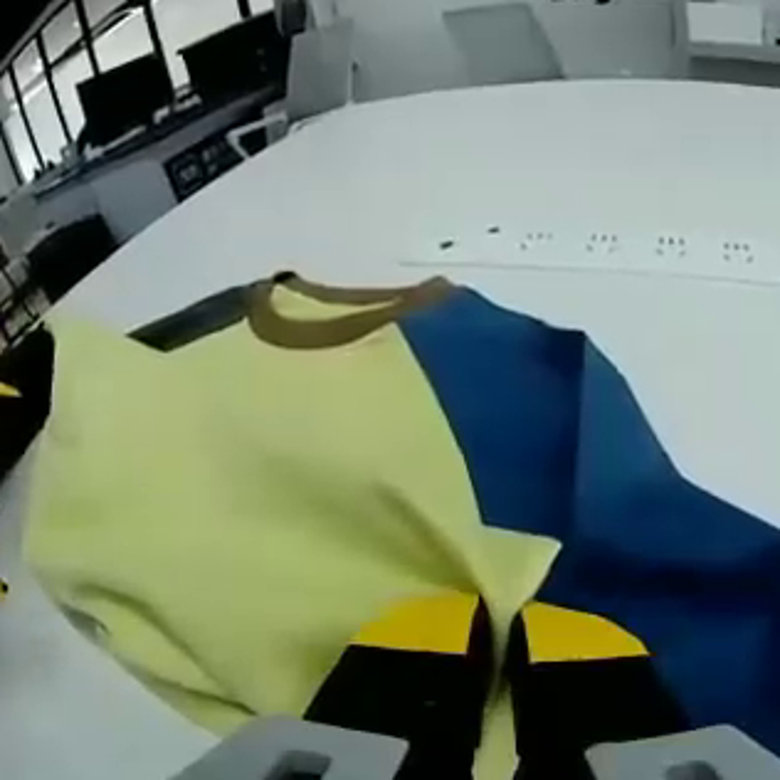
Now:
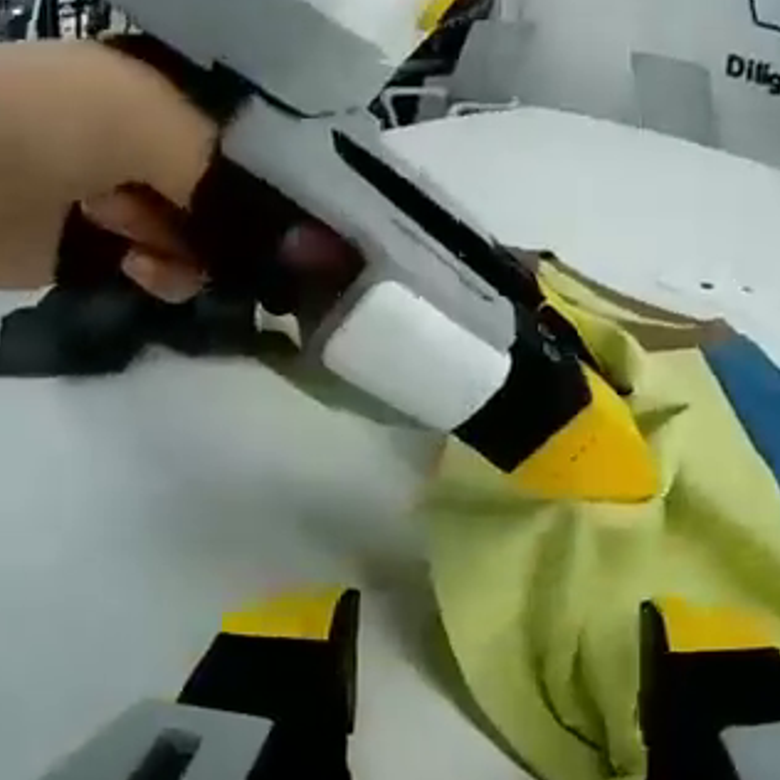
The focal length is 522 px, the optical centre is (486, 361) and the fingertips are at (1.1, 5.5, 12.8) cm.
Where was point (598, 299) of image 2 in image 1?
[317, 307]
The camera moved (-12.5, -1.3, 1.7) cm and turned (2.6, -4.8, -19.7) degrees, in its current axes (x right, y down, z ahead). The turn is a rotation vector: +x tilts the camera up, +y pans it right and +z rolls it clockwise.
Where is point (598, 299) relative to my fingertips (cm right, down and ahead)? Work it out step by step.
Same point in image 1: (317, 307)
Lens distortion: small
Without the rotation = (317, 307) rotated by (-2.6, 4.8, 19.7) degrees = (387, 286)
Shift in x = 387 - 598 = -211 px
Pixels from centre = 387 - 486 = -99 px
Depth = (focal length * move right - pixels from centre * move ahead) / shift = (522 * (-12.5) - (-99) * 1.7) / (-211) = (-6525 - (-168.3)) / (-211) = -6356.7 / (-211) = 30.1 cm
Right of the camera = (x - centre x) * depth / focal length = (598 - 486) * 30.1 / 522 = 6.5 cm
Down from the camera = (y - centre y) * depth / focal length = (299 - 361) * 30.1 / 522 = -3.6 cm
From the fingertips = (right, down, depth) - fingertips = (6.5, -3.6, 30.1) - (1.1, 5.5, 12.8) = (5.4, -9.1, 17.3) cm
Would the fingertips close on that exact spot? no
